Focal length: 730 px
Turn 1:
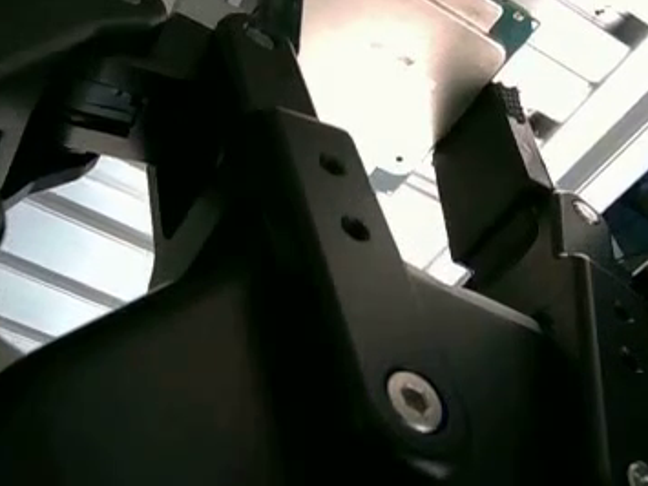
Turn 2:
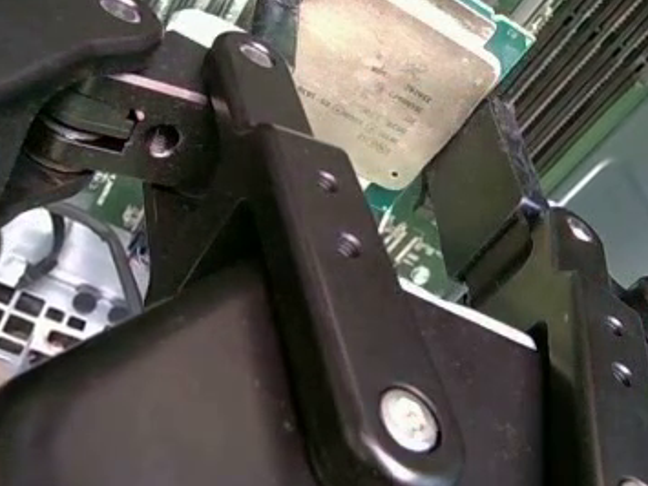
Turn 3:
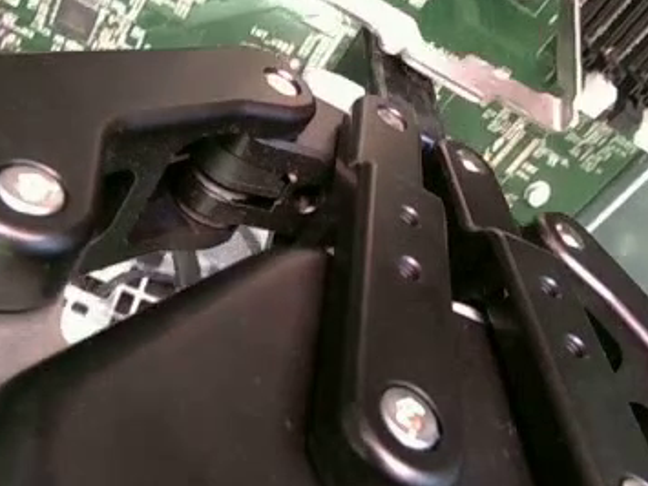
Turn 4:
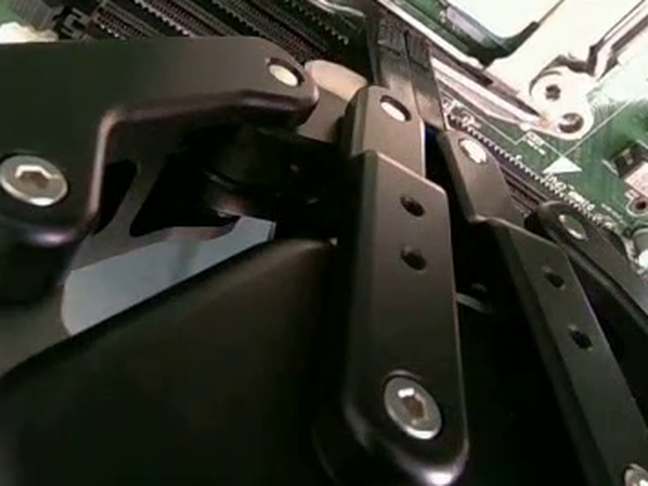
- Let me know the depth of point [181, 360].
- 2.8 in.
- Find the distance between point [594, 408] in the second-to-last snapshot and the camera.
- 3.3 in.
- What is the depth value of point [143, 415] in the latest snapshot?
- 2.5 in.
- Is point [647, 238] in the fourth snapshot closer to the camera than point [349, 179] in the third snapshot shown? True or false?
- False.
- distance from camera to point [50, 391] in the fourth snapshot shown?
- 2.4 in.
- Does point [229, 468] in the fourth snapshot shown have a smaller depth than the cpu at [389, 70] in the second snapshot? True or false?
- True.
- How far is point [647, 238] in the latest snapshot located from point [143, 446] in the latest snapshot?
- 6.0 in.
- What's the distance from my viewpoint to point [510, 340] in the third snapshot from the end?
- 3.8 in.
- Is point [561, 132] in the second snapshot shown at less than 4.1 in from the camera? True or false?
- False.
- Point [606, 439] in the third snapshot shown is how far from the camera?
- 3.1 in.
